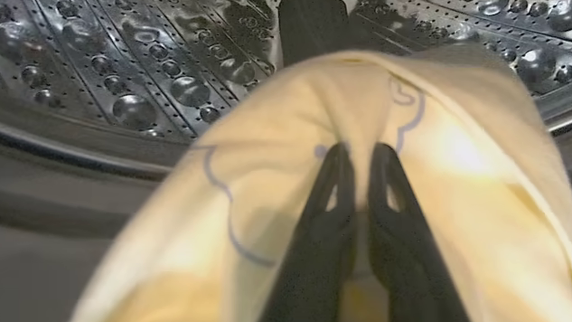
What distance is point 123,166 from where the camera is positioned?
18.8cm

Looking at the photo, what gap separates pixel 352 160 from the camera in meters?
0.094

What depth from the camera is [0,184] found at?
0.517 feet

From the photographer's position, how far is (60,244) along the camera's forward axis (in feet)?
0.517

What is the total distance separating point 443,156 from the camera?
0.327 feet

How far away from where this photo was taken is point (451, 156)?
0.327ft

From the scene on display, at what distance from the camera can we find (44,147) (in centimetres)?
17.5

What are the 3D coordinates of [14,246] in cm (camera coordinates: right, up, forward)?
(-7.9, -2.4, 14.8)

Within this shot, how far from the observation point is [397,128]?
0.100m

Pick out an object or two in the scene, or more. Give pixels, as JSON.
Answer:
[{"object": "pale yellow garment", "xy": [476, 203]}]
